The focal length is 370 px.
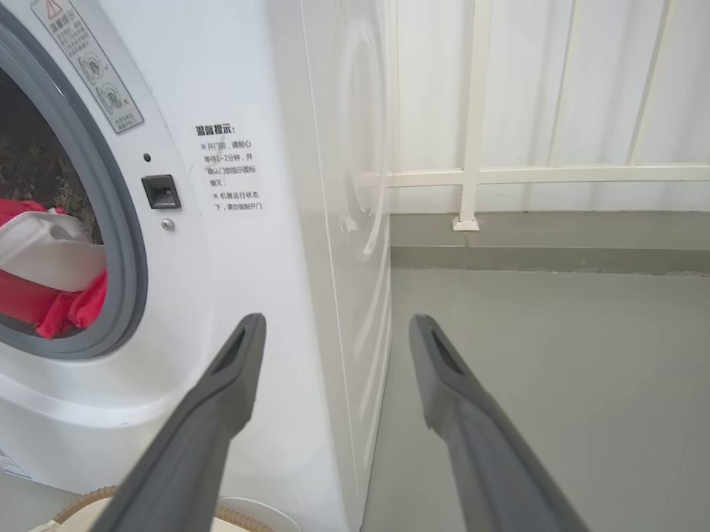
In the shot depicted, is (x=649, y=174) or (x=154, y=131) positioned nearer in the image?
(x=154, y=131)

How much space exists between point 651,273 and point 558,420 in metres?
0.529

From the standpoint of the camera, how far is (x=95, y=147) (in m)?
0.209

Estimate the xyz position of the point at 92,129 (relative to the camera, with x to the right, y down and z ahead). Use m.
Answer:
(-0.160, -0.083, 0.204)

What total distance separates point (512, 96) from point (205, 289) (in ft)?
2.902

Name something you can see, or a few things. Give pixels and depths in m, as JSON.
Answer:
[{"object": "white railing", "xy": [475, 176], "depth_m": 0.921}]

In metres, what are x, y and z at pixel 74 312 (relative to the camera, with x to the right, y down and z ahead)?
(-0.258, 0.043, 0.308)

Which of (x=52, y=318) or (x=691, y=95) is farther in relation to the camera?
(x=691, y=95)

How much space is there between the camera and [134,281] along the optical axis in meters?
0.256

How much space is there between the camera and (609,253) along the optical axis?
2.855 feet

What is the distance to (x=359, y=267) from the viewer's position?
346 millimetres

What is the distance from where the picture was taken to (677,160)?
902 millimetres

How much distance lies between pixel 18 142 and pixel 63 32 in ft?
1.344

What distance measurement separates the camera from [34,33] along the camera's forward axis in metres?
0.179

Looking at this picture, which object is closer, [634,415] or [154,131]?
[154,131]

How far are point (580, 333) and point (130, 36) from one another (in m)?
0.810

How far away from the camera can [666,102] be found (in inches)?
33.36

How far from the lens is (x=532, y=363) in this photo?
2.184 feet
